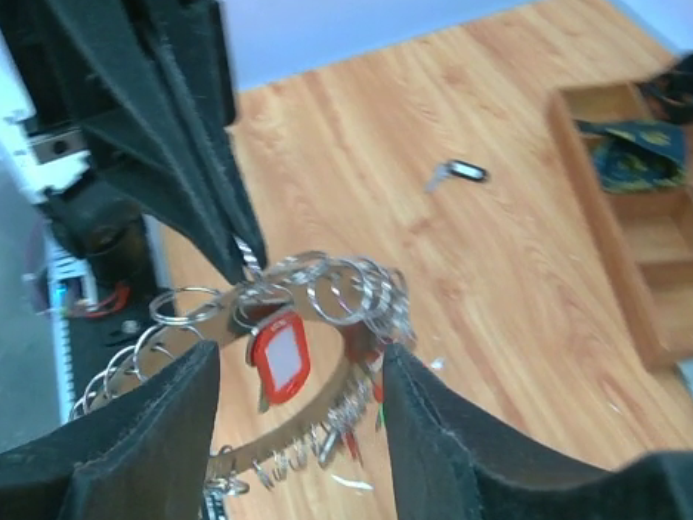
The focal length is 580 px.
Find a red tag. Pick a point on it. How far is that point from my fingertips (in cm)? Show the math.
Where the fingertips would meet: pixel (298, 357), depth ~ 14.9 cm
Red tag: pixel (280, 344), depth ~ 18.4 cm
Ahead = object depth - fingertip depth = 18.4 - 14.9 = 3.5 cm
Right of the fingertips ~ -0.7 cm
Down from the fingertips ~ 0.1 cm
Distance = sqrt(ahead**2 + right**2 + down**2) = sqrt(3.5**2 + (-0.7)**2 + 0.1**2) = 3.6 cm
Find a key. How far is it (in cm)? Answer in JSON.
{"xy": [454, 167], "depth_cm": 68.0}
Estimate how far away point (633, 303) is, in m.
0.529
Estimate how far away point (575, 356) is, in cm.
53.9
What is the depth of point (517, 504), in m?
0.048
